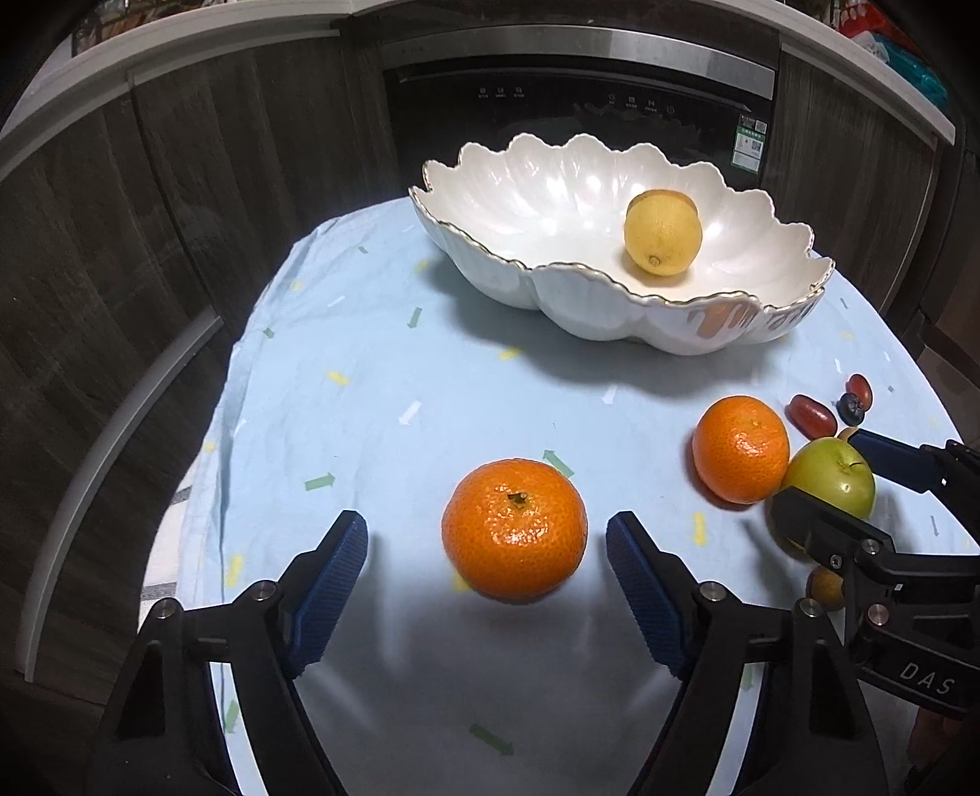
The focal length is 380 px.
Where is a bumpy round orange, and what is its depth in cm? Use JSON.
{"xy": [512, 528], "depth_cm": 10.3}
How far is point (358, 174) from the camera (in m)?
0.523
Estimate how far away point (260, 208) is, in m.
0.376
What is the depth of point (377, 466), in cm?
15.5
